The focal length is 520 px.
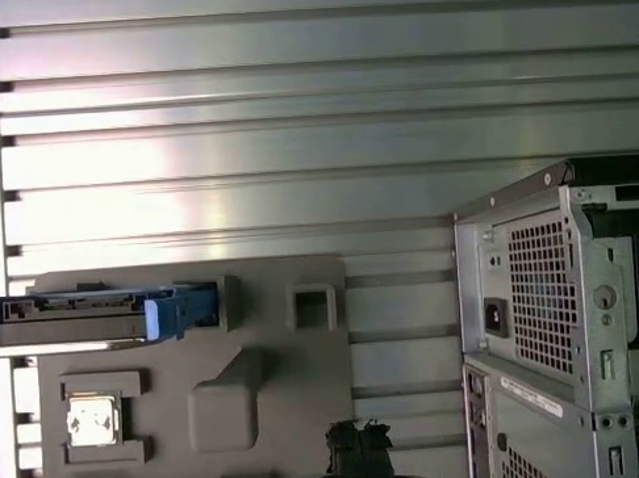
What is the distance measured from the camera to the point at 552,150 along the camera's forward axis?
38.1cm

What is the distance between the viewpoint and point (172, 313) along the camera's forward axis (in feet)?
0.711

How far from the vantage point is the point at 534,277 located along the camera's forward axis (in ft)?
0.909

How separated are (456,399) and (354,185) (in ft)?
0.559

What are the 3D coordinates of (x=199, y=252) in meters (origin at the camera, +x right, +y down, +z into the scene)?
(-0.086, 0.010, 0.371)

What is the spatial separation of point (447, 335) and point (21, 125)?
341 millimetres

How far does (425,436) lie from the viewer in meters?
0.365

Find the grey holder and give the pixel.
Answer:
(295, 393)

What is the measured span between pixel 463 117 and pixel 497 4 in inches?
3.49

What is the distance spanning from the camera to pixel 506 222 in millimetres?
314

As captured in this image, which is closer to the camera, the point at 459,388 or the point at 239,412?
the point at 239,412

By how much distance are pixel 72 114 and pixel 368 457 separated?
1.109 feet

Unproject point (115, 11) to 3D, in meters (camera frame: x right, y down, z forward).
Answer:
(-0.148, -0.165, 0.381)

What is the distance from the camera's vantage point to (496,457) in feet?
0.994

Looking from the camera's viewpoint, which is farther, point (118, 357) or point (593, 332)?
point (118, 357)

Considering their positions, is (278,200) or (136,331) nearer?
(136,331)

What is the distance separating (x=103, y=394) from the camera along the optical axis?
0.344m

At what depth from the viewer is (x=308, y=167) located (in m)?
0.376
